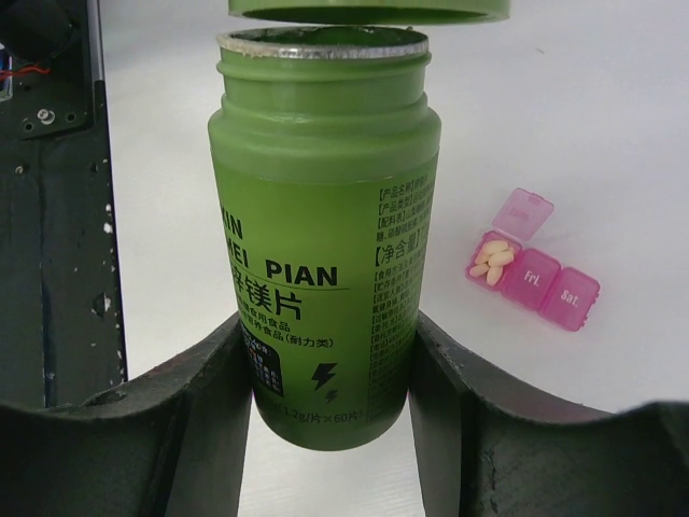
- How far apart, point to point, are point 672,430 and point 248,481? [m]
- 0.324m
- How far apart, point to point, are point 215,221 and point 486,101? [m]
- 0.244m
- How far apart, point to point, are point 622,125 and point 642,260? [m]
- 0.109m
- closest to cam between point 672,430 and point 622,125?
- Point 672,430
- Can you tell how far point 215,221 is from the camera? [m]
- 0.348m
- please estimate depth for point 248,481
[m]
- 0.306m
